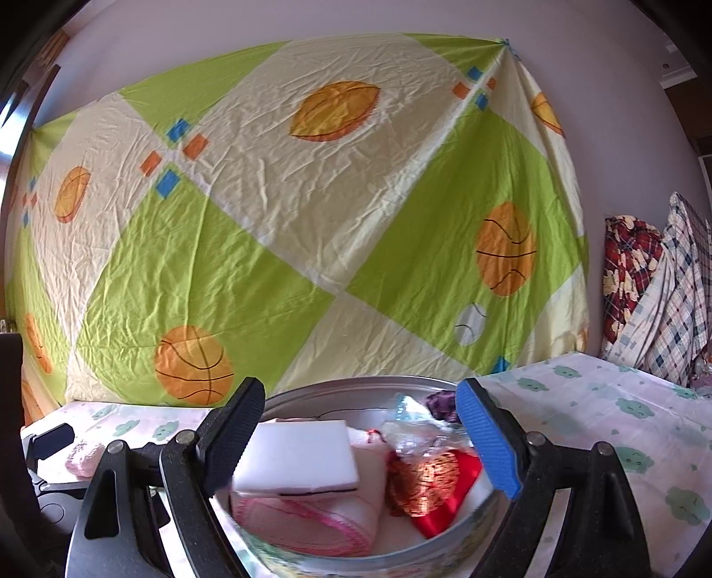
(1) What is the depth value of the spot at pixel (489, 124) (cm)?
Solution: 38.6
(2) how far the spot at pixel (489, 124) from the spot at pixel (519, 414)
Give it in cm.
Solution: 49.4
(3) how much further is the spot at pixel (423, 368) than the spot at pixel (519, 414) from the cam
Give it in cm.
Solution: 13.8
(4) Range to the spot at pixel (550, 396) (cm)?
Solution: 31.7
(5) If you measured straight from the spot at pixel (423, 368) to the spot at pixel (550, 396) with a ruler, what would you get (cm)?
Solution: 21.6
